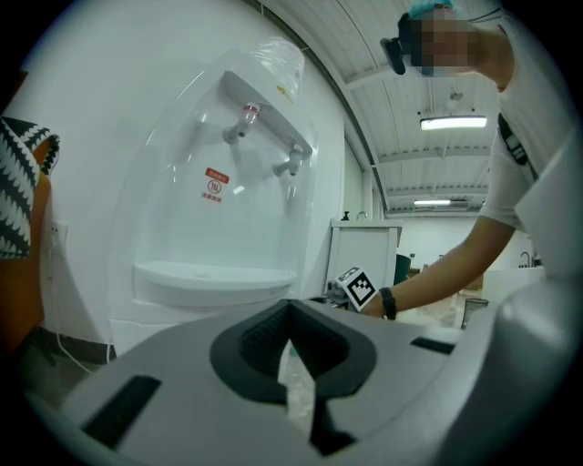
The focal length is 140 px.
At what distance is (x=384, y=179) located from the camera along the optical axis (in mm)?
3123

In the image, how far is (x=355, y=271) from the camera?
0.273 m

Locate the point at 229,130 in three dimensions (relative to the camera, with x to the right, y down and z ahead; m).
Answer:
(-0.095, -0.158, 0.172)

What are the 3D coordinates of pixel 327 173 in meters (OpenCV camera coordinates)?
(0.286, -0.463, 1.001)

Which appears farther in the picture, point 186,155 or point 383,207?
point 383,207

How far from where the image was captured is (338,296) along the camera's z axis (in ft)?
0.890

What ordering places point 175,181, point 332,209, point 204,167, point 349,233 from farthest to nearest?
point 332,209 → point 349,233 → point 204,167 → point 175,181

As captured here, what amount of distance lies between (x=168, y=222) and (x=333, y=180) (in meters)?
1.164

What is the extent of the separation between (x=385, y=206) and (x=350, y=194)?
128.04 inches

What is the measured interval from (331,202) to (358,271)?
85.2 cm

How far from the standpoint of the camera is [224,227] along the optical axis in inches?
7.18

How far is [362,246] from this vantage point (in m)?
0.869

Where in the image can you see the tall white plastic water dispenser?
(183, 237)

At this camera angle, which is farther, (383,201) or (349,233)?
(383,201)

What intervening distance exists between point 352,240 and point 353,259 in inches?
5.29

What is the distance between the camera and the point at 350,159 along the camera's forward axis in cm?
203.1

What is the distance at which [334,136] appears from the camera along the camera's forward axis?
45.41 inches

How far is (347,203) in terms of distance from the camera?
1.798 metres
